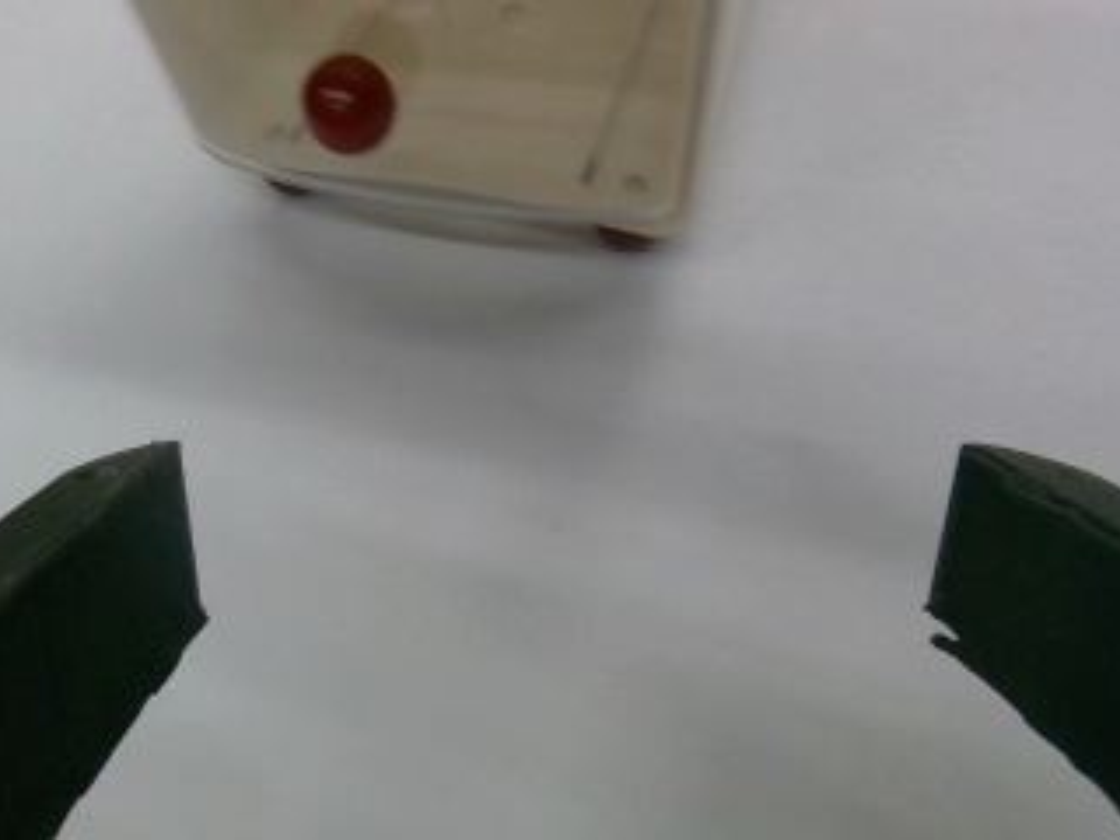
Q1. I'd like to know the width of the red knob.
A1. Maybe 20 millimeters.

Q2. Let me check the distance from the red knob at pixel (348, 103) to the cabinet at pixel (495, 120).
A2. The distance is about 38 millimeters.

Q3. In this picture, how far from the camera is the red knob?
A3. The depth is 176 millimeters.

